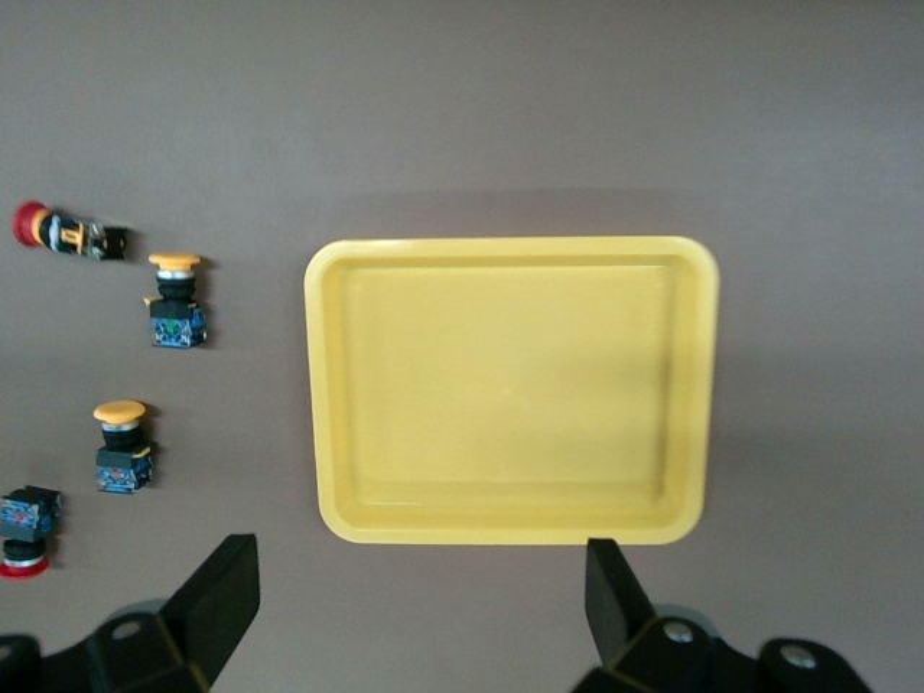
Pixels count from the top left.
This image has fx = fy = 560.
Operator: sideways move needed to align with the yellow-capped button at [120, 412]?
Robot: 288 millimetres left
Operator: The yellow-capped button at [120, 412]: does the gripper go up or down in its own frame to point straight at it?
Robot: Down
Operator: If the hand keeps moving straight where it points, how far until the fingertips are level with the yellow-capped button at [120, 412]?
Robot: Approx. 321 millimetres
